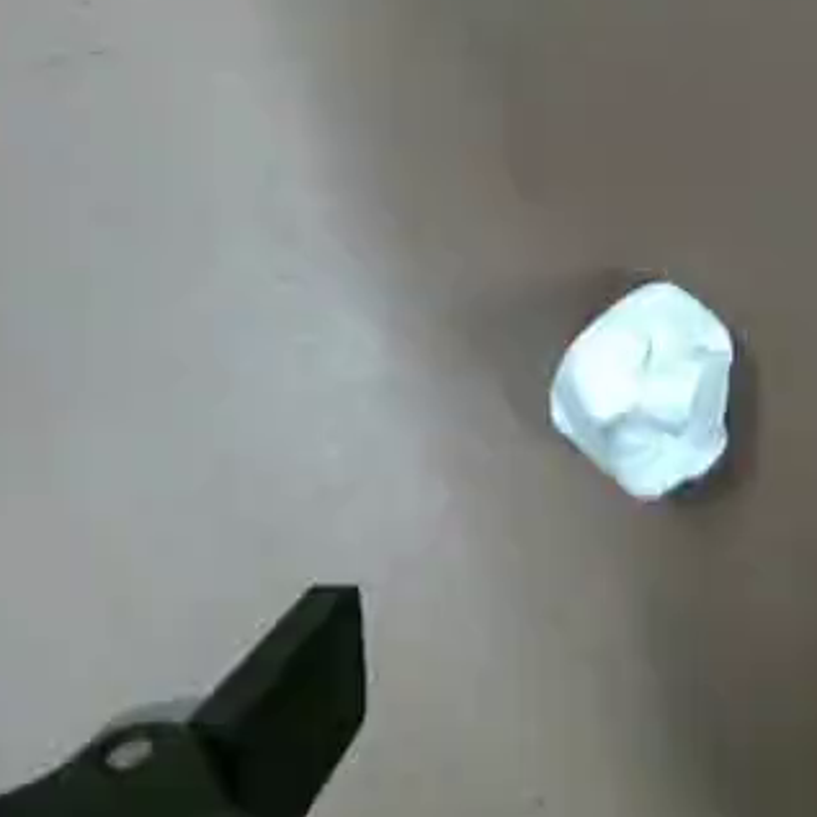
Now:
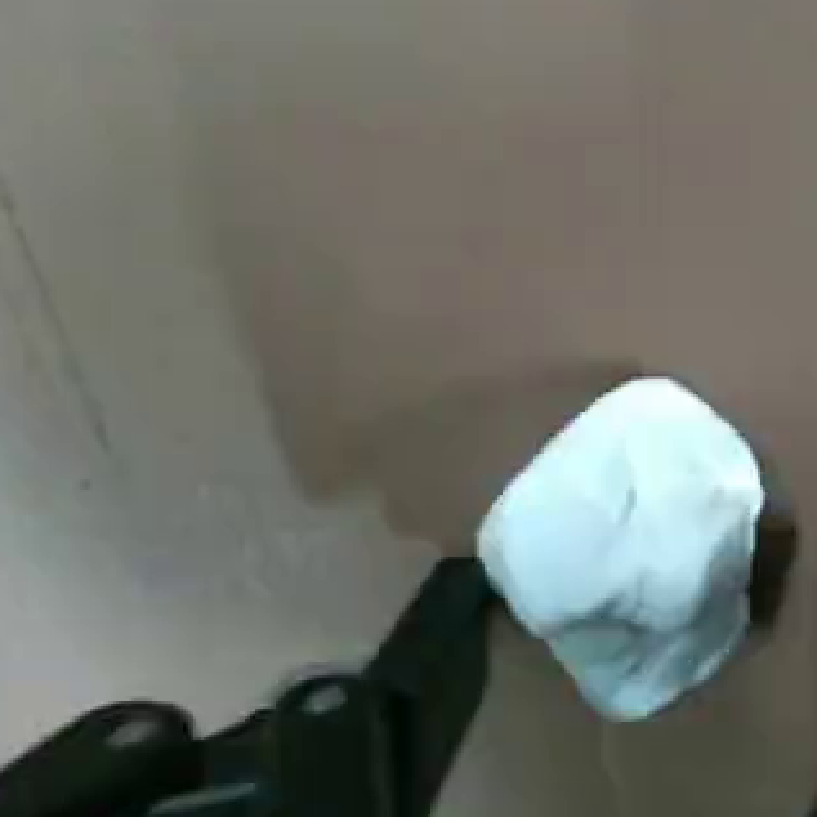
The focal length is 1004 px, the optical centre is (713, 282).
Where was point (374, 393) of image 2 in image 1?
[498, 294]
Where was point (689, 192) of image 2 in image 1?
[691, 167]
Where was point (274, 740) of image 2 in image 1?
on the gripper
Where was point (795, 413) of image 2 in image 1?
[760, 309]
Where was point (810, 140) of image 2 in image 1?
[764, 135]
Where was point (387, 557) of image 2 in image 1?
[502, 404]
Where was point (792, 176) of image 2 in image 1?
[754, 157]
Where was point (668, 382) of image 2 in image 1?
[679, 285]
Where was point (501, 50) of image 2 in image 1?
[579, 82]
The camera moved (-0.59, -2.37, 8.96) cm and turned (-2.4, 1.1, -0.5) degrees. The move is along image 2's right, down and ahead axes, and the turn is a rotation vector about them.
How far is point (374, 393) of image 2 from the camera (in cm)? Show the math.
Same point in image 1: (498, 294)
Lens distortion: small
Without the rotation = (498, 294) rotated by (2.4, -1.1, 0.5) degrees = (478, 250)
Parallax in y = 250 − 393 = -143 px
Pixels from centre = 250 − 282 = -32 px
Depth = (focal length × move down − pixels from centre × move ahead) ÷ parallax = (1004 × (-2.37) − (-32) × 8.96) ÷ (-143) = (-2379.48 − (-286.72)) ÷ (-143) = -2092.76 ÷ (-143) = 14.6 cm
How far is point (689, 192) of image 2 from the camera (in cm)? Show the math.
Same point in image 1: (691, 167)
Lens distortion: small
Without the rotation = (691, 167) rotated by (2.4, -1.1, 0.5) degrees = (673, 124)
Parallax in y = 124 − 192 = -68 px
Pixels from centre = 124 − 282 = -158 px
Depth = (focal length × move down − pixels from centre × move ahead) ÷ parallax = (1004 × (-2.37) − (-158) × 8.96) ÷ (-68) = (-2379.48 − (-1415.68)) ÷ (-68) = -963.8 ÷ (-68) = 14.2 cm
